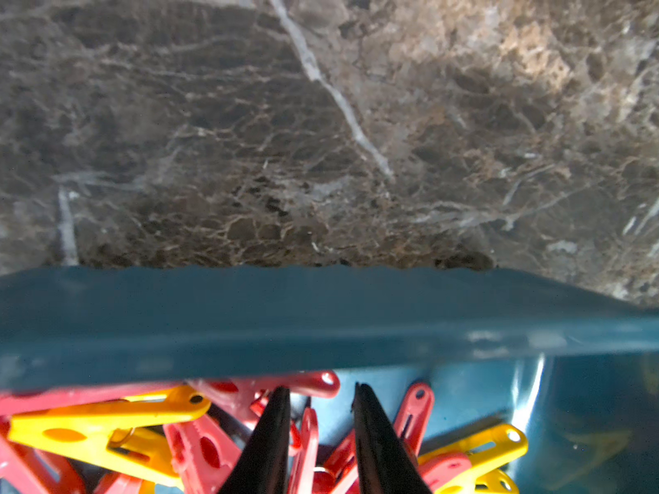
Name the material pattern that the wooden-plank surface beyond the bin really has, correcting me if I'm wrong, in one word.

Marble

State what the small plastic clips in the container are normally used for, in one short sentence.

They are used to hold laundry on a clothesline while it dries.

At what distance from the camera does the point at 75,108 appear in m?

around 0.077 m

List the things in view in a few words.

Red and yellow clothespins, blue bin, marbled surface, black gripper fingers

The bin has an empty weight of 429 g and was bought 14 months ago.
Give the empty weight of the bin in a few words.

429 g

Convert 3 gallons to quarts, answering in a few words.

12 quarts

